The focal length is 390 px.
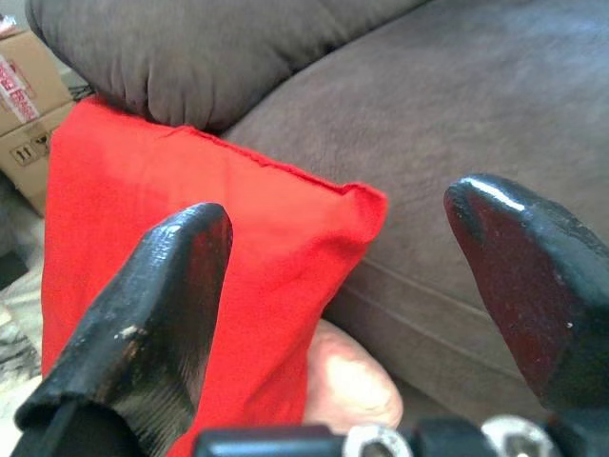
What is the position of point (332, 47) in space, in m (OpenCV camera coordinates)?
(0.038, -0.213, 0.461)

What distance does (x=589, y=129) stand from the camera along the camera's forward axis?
0.869ft

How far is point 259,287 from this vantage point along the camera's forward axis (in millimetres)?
232

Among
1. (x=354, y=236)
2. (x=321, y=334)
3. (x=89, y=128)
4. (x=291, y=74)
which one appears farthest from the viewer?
(x=291, y=74)

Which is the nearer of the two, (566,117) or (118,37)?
(566,117)

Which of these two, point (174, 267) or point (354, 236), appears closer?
point (174, 267)

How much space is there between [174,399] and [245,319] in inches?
6.82

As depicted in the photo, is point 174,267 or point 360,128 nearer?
point 174,267

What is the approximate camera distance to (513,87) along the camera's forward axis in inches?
12.24

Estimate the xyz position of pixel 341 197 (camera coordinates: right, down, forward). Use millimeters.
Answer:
(24, -16, 231)

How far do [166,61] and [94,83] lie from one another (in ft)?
0.296

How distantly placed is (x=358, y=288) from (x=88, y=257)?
0.761 ft

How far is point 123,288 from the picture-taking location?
0.063 m

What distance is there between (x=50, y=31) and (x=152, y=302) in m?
0.448

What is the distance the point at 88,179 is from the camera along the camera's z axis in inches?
13.11

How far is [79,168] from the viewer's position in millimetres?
346

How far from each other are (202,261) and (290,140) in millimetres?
289

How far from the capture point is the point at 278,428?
0.053 metres

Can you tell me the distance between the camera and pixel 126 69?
0.349m

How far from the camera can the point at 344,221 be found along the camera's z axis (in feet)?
0.731

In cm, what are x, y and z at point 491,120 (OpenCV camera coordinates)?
(14.6, -7.9, 29.1)

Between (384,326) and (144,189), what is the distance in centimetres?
21.5

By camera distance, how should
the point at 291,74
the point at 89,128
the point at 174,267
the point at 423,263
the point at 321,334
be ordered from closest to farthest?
the point at 174,267 → the point at 423,263 → the point at 321,334 → the point at 89,128 → the point at 291,74
